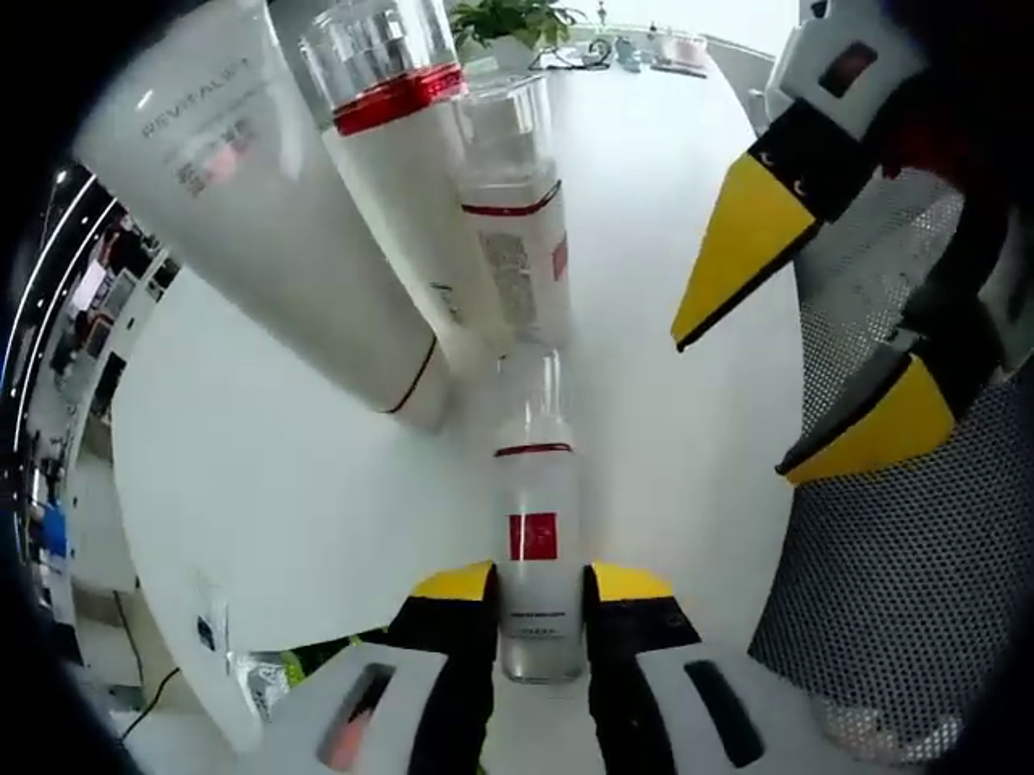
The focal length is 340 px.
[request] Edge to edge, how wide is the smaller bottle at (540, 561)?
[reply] 27 millimeters
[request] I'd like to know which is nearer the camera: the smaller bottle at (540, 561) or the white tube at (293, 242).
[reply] the white tube
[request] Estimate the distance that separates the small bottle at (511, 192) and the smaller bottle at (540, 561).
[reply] 112 millimeters
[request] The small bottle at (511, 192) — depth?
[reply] 84 millimeters
